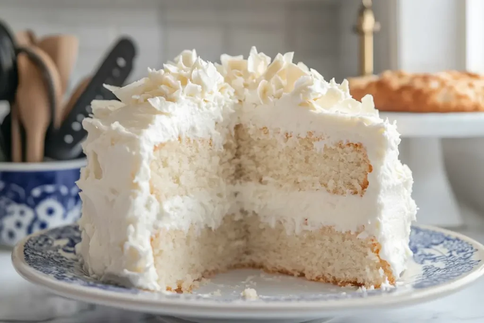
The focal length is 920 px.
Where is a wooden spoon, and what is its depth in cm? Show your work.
Position in the image: (36, 98)
Edge pixels: (35, 161), (36, 47)
Size in pixels = √((36 − 35)² + (161 − 47)²) = 114 px
Physical size ≈ 7.7 cm
Distance = focal length × physical size / size in pixels = 920 × 7.7 / 114 = 62.1 cm
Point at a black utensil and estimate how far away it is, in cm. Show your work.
Position in the image: (93, 91)
Edge pixels: (52, 158), (132, 41)
Size in pixels = √((132 − 52)² + (158 − 41)²) = 142 px
Physical size ≈ 9.6 cm
Distance = focal length × physical size / size in pixels = 920 × 9.6 / 142 = 62.2 cm
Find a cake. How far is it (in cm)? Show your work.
Position in the image: (243, 178)
Edge pixels: (83, 171), (410, 186)
Size in pixels = √((410 − 83)² + (186 − 171)²) = 327 px
Physical size ≈ 19.1 cm
Distance = focal length × physical size / size in pixels = 920 × 19.1 / 327 = 53.7 cm
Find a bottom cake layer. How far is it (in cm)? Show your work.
Position in the image: (267, 253)
Edge pixels: (153, 249), (389, 266)
Size in pixels = √((389 − 153)² + (266 − 249)²) = 237 px
Physical size ≈ 14.3 cm
Distance = focal length × physical size / size in pixels = 920 × 14.3 / 237 = 55.5 cm
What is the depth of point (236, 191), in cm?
58.0
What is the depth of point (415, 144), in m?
0.62
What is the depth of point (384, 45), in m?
0.81
